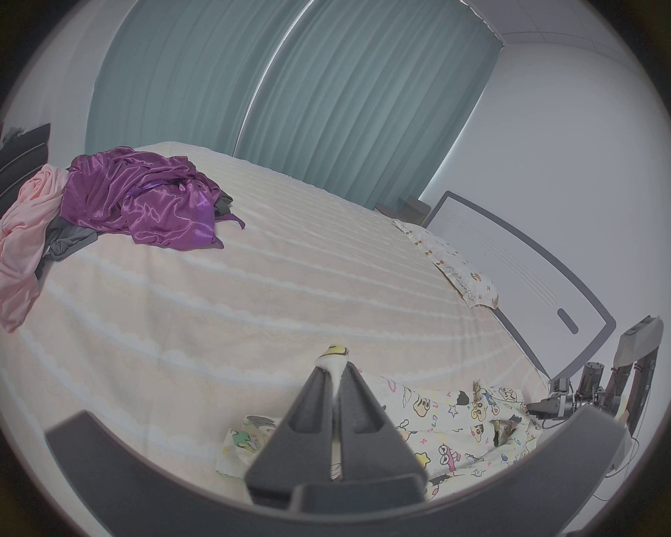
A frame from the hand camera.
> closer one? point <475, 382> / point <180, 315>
Point <180, 315>.
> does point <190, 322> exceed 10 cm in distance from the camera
Yes.
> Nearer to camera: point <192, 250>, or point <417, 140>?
Point <192, 250>.
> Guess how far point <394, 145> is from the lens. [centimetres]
127.1 cm.
